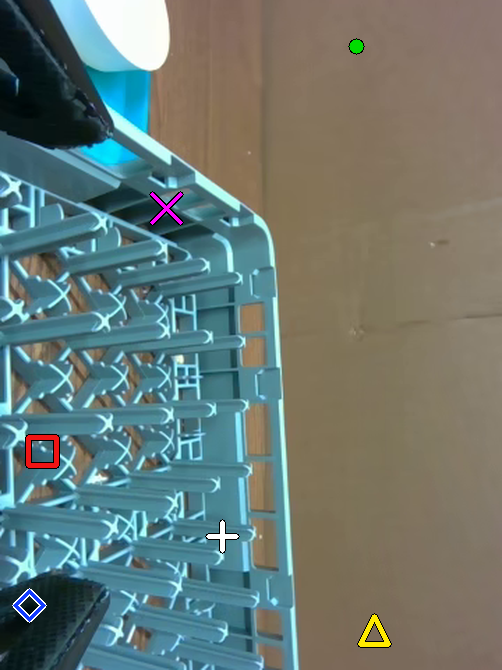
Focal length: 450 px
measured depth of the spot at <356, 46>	69.4 centimeters
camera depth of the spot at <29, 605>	8.2 centimeters
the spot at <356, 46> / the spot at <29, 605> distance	80.3 centimeters
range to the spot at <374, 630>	51.3 centimeters
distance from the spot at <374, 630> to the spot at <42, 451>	45.8 centimeters
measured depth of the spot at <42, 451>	27.4 centimeters
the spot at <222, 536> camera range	40.3 centimeters
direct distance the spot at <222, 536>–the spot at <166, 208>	28.9 centimeters
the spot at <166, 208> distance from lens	36.3 centimeters
